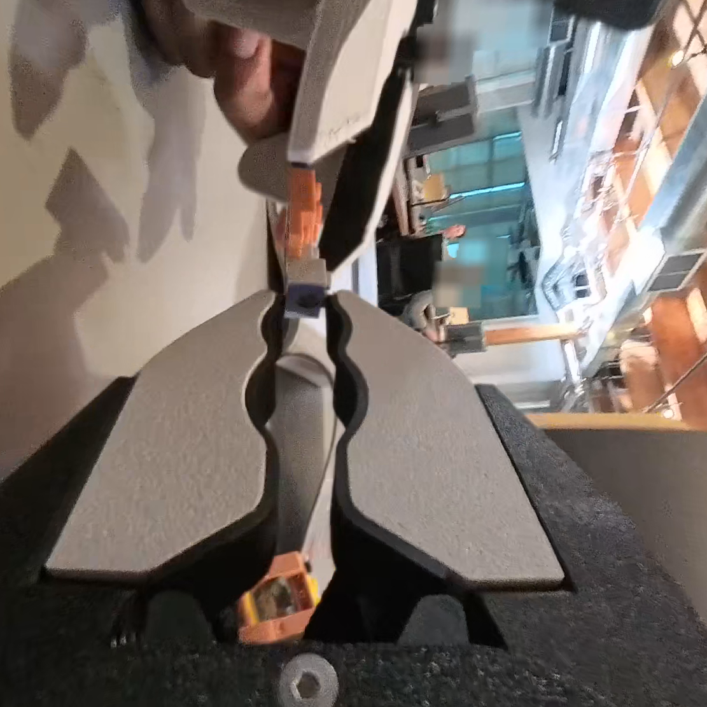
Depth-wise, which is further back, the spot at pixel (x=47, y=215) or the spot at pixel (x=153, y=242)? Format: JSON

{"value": "spot at pixel (x=153, y=242)"}

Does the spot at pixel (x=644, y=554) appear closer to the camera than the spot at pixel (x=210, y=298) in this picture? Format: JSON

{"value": true}

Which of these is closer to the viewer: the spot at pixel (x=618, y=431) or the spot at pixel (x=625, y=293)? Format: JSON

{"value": "spot at pixel (x=618, y=431)"}

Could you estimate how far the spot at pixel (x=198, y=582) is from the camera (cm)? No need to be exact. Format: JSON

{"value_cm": 7}

